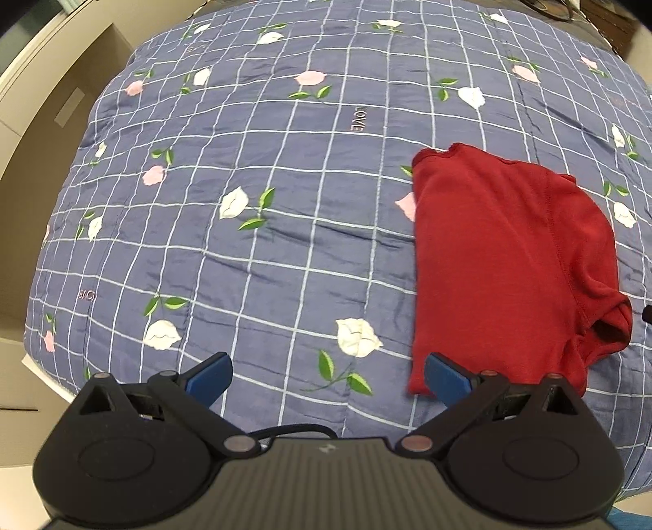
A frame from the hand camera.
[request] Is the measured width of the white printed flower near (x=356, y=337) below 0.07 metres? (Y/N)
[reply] Y
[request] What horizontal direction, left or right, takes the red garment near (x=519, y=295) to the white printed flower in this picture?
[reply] left
